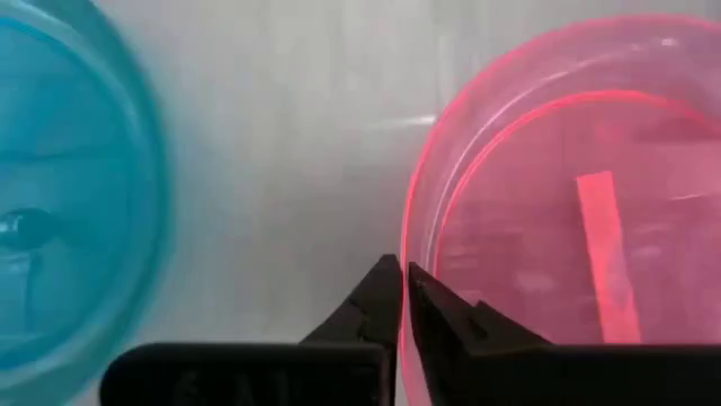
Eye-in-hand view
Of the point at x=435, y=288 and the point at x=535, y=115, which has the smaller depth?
the point at x=435, y=288
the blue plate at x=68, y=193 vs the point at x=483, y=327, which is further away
the blue plate at x=68, y=193
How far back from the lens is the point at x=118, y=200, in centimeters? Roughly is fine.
about 13cm
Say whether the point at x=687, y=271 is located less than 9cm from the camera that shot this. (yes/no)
no
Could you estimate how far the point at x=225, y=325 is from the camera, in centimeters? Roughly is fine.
about 13cm
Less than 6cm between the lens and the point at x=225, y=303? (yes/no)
no
